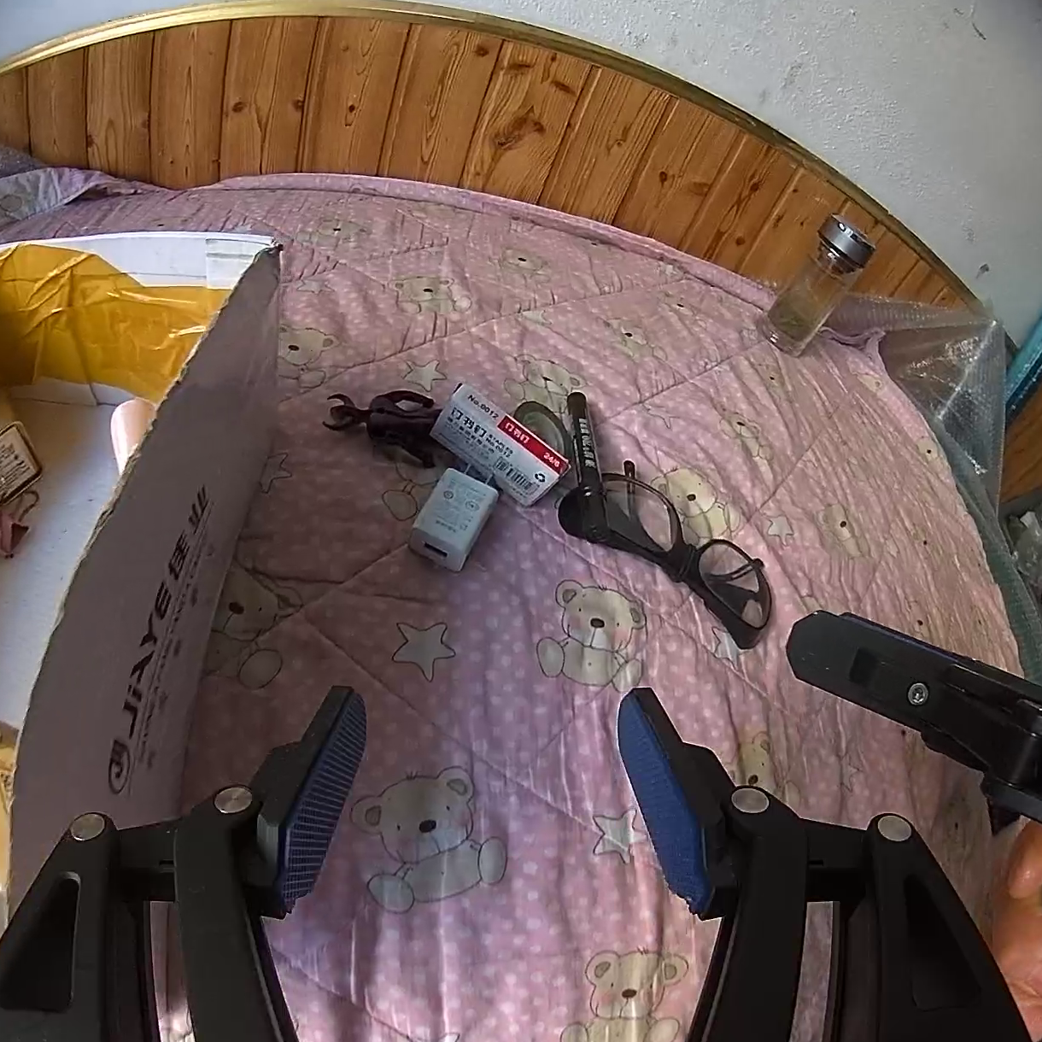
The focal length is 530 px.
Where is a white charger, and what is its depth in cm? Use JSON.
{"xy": [450, 523], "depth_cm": 25.0}
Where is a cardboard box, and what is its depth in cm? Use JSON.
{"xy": [75, 642], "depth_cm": 9.0}
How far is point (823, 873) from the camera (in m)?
0.060
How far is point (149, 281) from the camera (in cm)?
18.2
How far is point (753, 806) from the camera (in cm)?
7.3
